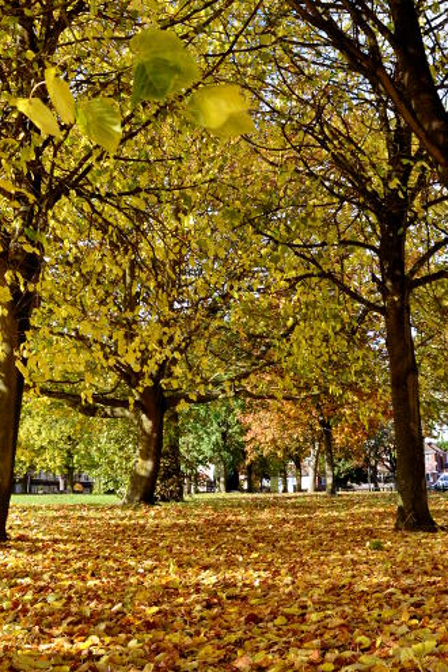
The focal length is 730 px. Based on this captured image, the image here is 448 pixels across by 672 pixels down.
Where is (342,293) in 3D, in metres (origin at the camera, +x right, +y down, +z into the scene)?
(1.95, -0.70, 12.02)

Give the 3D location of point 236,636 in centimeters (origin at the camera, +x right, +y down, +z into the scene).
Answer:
(8, 186, 473)

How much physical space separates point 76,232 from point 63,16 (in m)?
3.72

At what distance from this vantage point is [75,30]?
8863 millimetres

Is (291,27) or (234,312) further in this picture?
(234,312)

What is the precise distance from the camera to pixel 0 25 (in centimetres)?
567

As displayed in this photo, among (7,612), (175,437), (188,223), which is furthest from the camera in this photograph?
(175,437)

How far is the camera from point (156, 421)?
59.5ft

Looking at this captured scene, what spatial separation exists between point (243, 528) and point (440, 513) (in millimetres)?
4634

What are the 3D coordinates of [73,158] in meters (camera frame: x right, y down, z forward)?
(-2.10, -2.49, 10.01)

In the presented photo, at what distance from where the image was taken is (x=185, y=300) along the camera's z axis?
16059mm

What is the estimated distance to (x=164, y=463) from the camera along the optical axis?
2370 centimetres

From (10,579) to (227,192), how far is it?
22.9 feet

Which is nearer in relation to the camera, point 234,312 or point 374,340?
point 234,312

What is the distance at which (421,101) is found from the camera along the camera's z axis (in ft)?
19.7

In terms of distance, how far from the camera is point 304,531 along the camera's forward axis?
11.6 m

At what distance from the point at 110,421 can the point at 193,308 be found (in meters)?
12.7

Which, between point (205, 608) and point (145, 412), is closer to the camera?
point (205, 608)

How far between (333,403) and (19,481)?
51239mm

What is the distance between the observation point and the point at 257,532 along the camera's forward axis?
38.3ft

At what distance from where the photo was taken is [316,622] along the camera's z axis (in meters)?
4.95

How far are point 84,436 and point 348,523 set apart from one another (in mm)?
21269

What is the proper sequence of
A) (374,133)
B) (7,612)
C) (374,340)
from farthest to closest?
1. (374,340)
2. (374,133)
3. (7,612)
